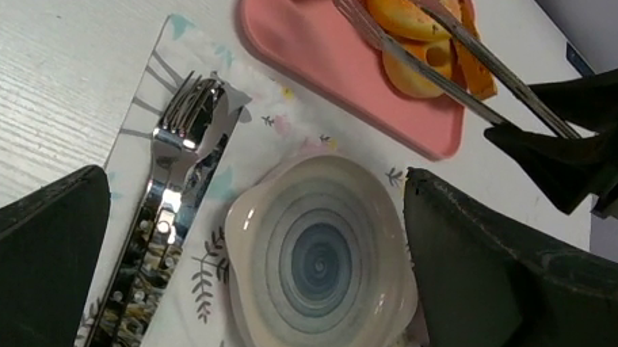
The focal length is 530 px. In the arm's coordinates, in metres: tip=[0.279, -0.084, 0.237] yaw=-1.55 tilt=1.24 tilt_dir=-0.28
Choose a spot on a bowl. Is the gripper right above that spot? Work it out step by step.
Bowl: at (320, 278)
Spot straight below the gripper: (22, 214)
Gap right in the picture: about 0.233 m
Gap up in the picture: about -0.042 m
Picture right, in the arm's axes = (cos(yaw), sin(yaw)) = (cos(-1.55), sin(-1.55)) = (0.021, -1.000)
Picture up, in the arm's axes = (-sin(yaw), cos(yaw)) = (1.000, 0.021)
Move = gap right * picture right + gap up * picture up = 0.233 * (0.021, -1.000) + (-0.042) * (1.000, 0.021) = (-0.037, -0.234) m
Goal = tip + move = (0.279, -0.084) + (-0.037, -0.234) = (0.242, -0.318) m
Length of the move = sqrt((-0.037)^2 + (-0.234)^2) = 0.237 m
Lined up (within 0.02 m)? 0.237 >= 0.02, so no
